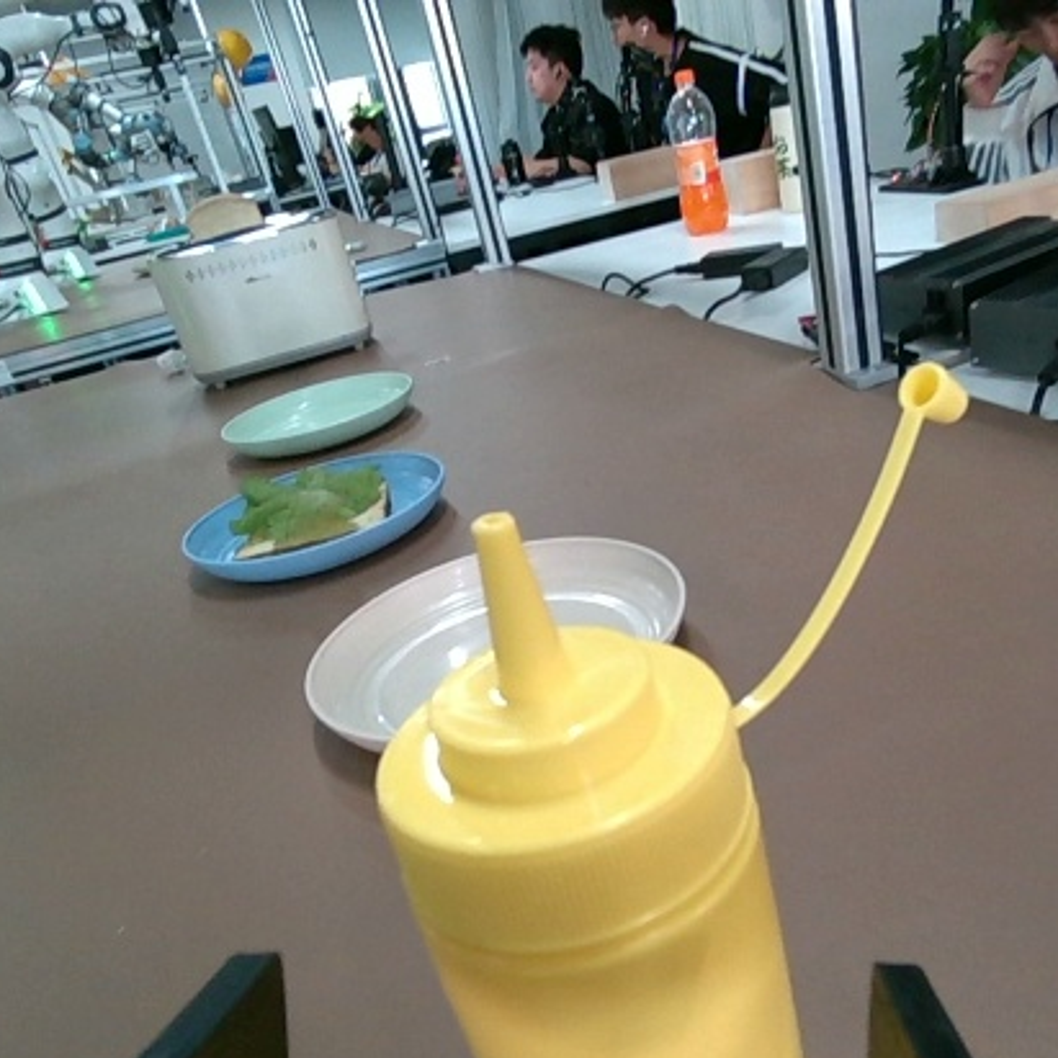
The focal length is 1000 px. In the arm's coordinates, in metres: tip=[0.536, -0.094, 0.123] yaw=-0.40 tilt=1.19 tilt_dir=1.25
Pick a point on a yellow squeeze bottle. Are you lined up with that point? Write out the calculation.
Yellow squeeze bottle: pixel (570, 796)
Spot straight below the gripper: (586, 984)
Error right in the image ~ 0.007 m
Error up in the image ~ -0.002 m
Image right, in the arm's axes = (cos(yaw), sin(yaw)) = (cos(-0.40), sin(-0.40)) = (0.921, -0.389)
Image up, in the arm's axes = (-sin(yaw), cos(yaw)) = (0.389, 0.921)
Move = error right * image right + error up * image up = 0.007 * (0.921, -0.389) + (-0.002) * (0.389, 0.921) = (0.006, -0.005) m
New position = tip + move = (0.536, -0.094) + (0.006, -0.005) = (0.542, -0.099) m
Distance to move = sqrt(0.006**2 + (-0.005)**2) = 0.008 m
Lined up (within 0.02 m)? 0.008 < 0.02, so yes
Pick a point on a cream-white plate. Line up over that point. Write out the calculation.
Cream-white plate: pixel (379, 668)
Spot straight below the gripper: (586, 984)
Error right in the image ~ -0.158 m
Error up in the image ~ 0.340 m
Image right, in the arm's axes = (cos(yaw), sin(yaw)) = (cos(-0.40), sin(-0.40)) = (0.921, -0.389)
Image up, in the arm's axes = (-sin(yaw), cos(yaw)) = (0.389, 0.921)
Move = error right * image right + error up * image up = -0.158 * (0.921, -0.389) + 0.340 * (0.389, 0.921) = (-0.013, 0.375) m
New position = tip + move = (0.536, -0.094) + (-0.013, 0.375) = (0.523, 0.281) m
Distance to move = sqrt((-0.013)**2 + 0.375**2) = 0.375 m
Already lined up (within 0.02 m)? 0.375 >= 0.02, so no
